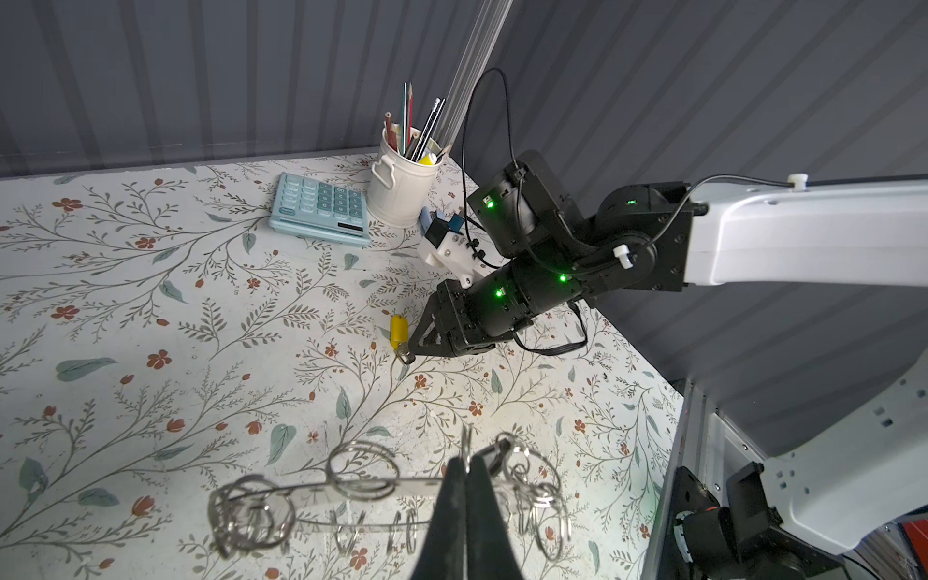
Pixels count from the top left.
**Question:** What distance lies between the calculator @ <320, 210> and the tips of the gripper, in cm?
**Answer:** Looks like 42.9 centimetres.

